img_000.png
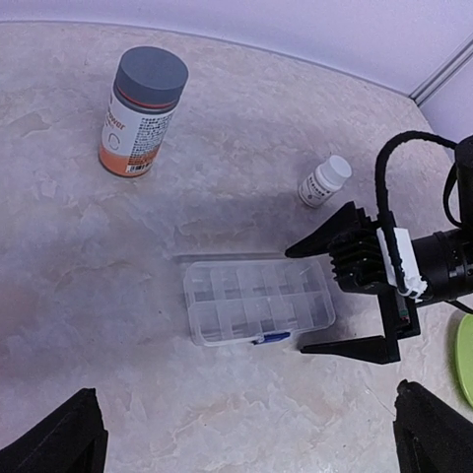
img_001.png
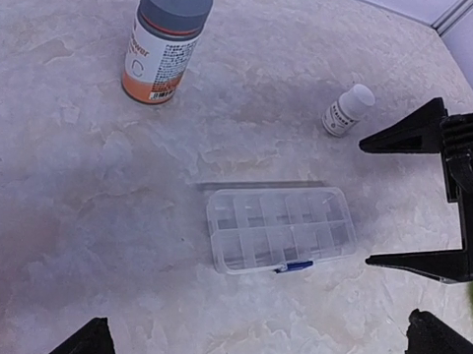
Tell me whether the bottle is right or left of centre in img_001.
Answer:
Right.
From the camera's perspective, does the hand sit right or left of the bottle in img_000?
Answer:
Left.
